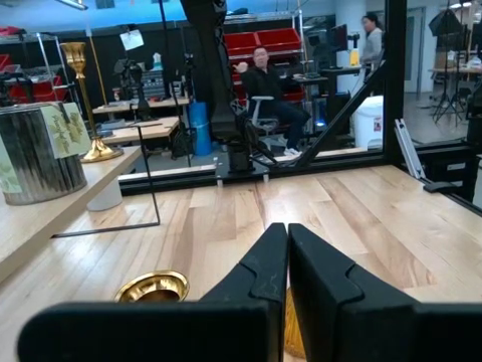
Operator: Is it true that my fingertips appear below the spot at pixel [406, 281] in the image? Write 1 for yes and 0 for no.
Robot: 0.
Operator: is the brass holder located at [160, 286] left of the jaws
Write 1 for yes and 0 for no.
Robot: 1
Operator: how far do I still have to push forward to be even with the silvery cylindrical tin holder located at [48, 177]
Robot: About 20.0 cm, forward only.
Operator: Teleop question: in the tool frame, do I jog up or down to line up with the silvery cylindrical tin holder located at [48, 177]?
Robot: Move the gripper down.
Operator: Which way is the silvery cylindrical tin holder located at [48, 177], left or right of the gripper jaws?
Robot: Left, that's it.
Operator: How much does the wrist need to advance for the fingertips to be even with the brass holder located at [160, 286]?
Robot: About 23.6 cm.
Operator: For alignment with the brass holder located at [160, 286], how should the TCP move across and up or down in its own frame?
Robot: Move 13.2 cm to the left and 19.9 cm down.
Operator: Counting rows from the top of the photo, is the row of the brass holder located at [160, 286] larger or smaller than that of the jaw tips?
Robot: The row number is larger for the brass holder located at [160, 286].
